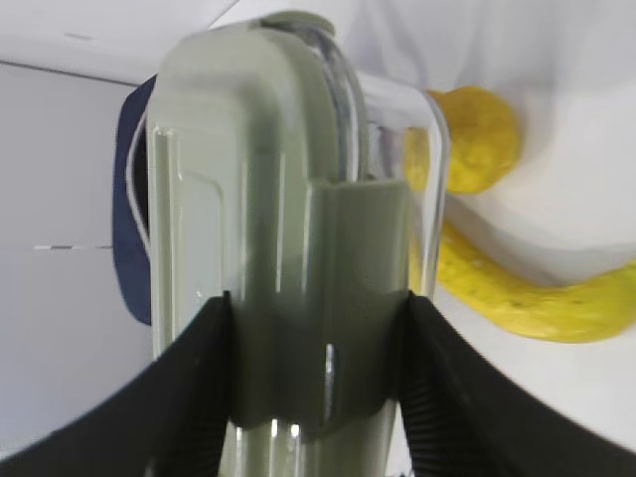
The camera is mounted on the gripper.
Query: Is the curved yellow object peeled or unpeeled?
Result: It looks whole and unpeeled.
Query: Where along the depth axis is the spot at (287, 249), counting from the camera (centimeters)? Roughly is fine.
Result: 10
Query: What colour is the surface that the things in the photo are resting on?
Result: The surface is white or very pale grey.
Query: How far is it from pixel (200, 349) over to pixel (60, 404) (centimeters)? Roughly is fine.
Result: 115
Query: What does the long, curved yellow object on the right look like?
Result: It looks like a banana.
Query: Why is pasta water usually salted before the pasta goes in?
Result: Salting the water seasons the pasta as it cooks.
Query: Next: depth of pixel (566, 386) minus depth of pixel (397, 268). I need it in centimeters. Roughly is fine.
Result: 20
